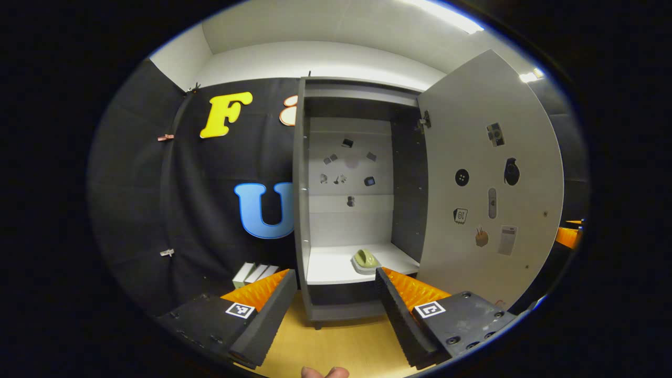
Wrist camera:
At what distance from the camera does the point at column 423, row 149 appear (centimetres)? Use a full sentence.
The z-distance from the camera to the point at column 423, row 149 is 45.9 cm.
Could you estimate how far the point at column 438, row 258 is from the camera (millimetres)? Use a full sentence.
Seen from the camera, the point at column 438, row 258 lies at a depth of 349 mm.
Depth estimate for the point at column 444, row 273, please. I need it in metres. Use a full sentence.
The z-distance from the camera to the point at column 444, row 273 is 0.310 m.
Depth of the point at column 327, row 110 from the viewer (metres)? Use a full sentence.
The depth of the point at column 327, row 110 is 0.560 m.
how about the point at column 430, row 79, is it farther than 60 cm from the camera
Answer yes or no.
Yes
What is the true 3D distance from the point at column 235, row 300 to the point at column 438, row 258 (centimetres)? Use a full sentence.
distance from the point at column 235, row 300 to the point at column 438, row 258 is roughly 45.2 cm
